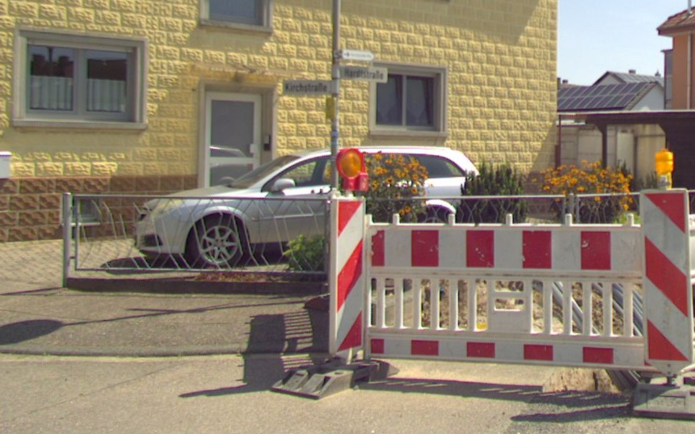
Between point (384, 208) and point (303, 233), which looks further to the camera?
point (303, 233)

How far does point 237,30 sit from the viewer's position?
14.7 metres

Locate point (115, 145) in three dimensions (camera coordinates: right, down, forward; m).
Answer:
(-3.66, -1.17, 13.91)

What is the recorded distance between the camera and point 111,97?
14.1 meters

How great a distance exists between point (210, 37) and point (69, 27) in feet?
7.30

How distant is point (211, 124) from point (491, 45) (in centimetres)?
643

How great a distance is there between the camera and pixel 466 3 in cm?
1708

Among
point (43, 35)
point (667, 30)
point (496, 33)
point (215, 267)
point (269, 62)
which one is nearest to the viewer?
point (215, 267)

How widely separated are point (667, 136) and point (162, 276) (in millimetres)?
10908

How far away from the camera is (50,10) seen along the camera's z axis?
43.5ft

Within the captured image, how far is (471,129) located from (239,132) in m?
5.11

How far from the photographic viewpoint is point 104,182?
45.4 ft

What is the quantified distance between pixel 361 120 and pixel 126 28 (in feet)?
15.0

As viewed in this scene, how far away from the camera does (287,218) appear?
10.5 metres

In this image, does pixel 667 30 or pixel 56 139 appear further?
pixel 667 30

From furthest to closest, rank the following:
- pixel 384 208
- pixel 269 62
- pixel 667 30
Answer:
pixel 667 30 → pixel 269 62 → pixel 384 208

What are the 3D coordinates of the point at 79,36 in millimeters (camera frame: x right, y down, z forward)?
(-4131, -2787, 13487)

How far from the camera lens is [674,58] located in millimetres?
33455

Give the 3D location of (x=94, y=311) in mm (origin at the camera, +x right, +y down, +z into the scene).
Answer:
(-3859, 1394, 13797)

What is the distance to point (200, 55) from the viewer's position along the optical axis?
14.4 meters

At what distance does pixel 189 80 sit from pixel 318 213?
16.2 feet

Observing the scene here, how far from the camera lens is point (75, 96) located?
13762mm

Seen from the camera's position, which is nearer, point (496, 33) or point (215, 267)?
point (215, 267)
